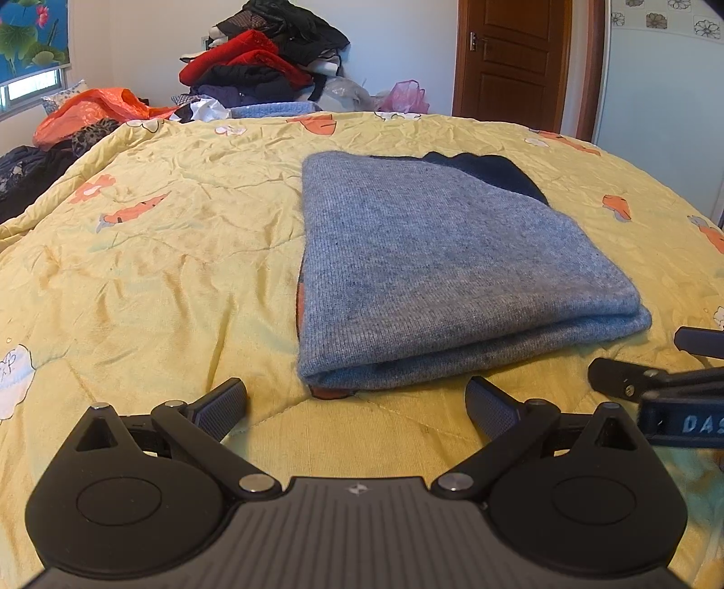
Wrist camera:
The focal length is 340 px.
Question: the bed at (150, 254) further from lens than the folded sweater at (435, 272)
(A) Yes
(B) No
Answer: A

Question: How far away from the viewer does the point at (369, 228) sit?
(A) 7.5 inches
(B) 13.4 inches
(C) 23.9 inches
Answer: A

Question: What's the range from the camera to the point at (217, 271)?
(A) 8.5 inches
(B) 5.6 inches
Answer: A

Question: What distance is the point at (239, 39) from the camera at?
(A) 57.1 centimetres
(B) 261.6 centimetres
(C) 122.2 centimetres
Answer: C

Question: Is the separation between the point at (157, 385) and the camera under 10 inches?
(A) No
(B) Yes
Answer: B

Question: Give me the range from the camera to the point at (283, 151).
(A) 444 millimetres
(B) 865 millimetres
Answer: A

